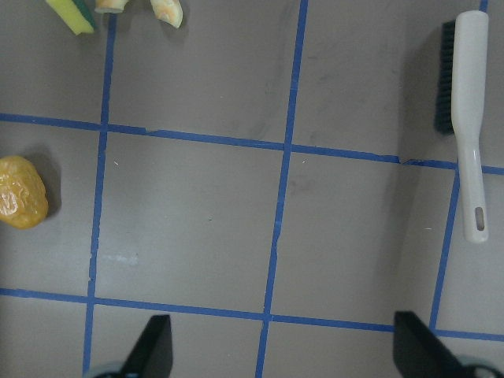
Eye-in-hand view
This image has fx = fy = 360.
the handle at (469, 161) side relative to gripper (left/right): Right.
fingertips to the handle at (469, 161) along approach axis: 28.5 cm.
Wrist camera up/down from the gripper's centerline toward the handle at (469, 161): Up.
